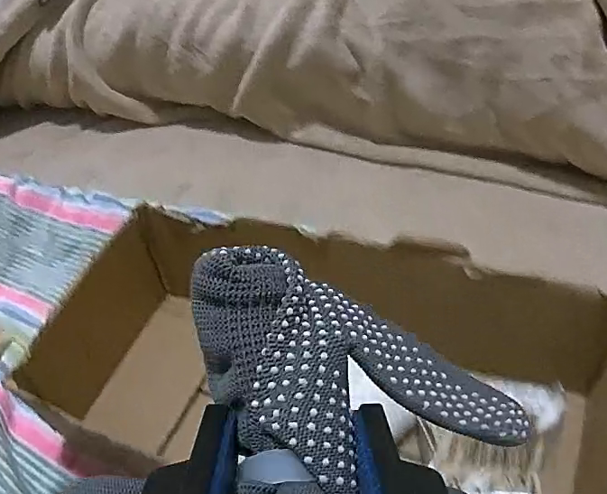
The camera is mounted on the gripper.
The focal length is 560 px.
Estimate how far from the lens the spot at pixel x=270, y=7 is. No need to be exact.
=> The depth is 0.44 m.
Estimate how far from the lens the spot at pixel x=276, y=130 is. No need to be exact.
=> The depth is 0.50 m.
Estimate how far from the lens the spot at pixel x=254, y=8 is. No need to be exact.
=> The depth is 0.44 m.
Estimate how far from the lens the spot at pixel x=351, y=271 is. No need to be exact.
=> The depth is 0.26 m.
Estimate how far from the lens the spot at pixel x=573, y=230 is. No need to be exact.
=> The depth is 0.37 m.
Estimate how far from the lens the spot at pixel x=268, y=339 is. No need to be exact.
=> The depth is 0.12 m.
